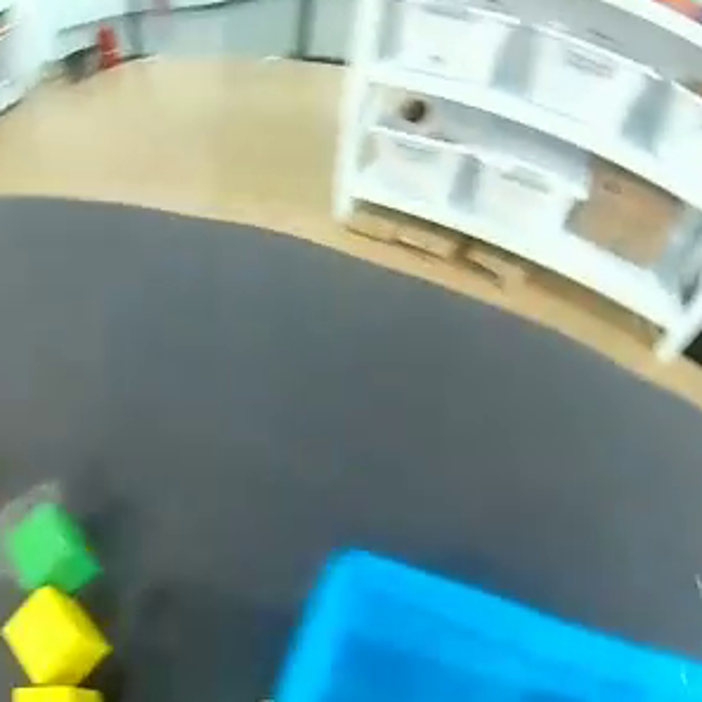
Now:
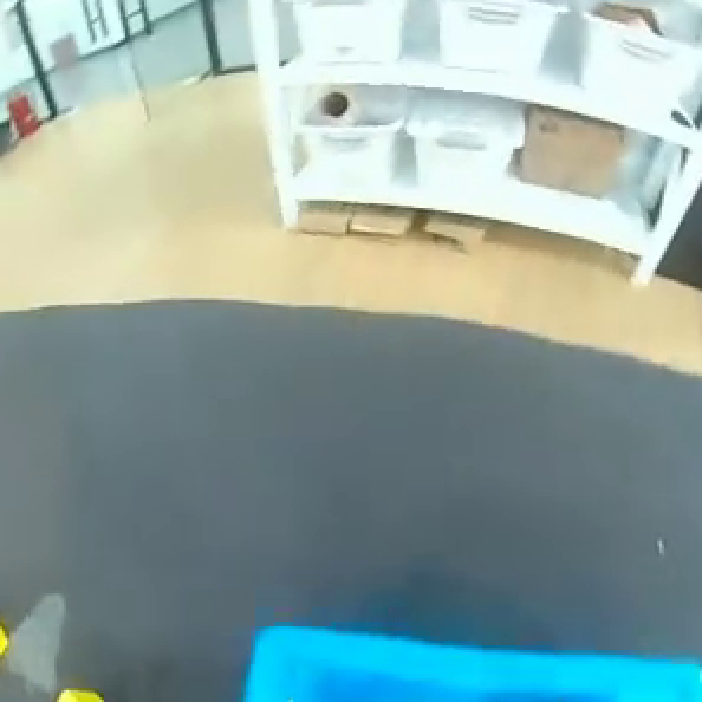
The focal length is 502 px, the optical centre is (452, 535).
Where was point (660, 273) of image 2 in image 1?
[686, 350]
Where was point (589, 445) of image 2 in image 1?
[645, 471]
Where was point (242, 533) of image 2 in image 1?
[288, 468]
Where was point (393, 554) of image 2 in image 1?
[448, 527]
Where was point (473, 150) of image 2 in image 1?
[536, 190]
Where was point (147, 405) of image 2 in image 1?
[209, 318]
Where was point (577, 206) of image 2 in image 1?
[619, 270]
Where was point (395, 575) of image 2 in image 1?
[447, 549]
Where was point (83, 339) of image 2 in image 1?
[151, 241]
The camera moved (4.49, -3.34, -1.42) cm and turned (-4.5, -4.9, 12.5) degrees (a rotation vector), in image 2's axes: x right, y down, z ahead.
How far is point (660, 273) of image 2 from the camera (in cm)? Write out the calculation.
Match in image 1: (686, 350)
Lens distortion: too large to triangulate
Depth by eye ≈ 128.0 cm
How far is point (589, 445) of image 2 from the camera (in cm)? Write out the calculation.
Match in image 1: (645, 471)
Lens distortion: too large to triangulate
Depth by eye ≈ 27.8 cm
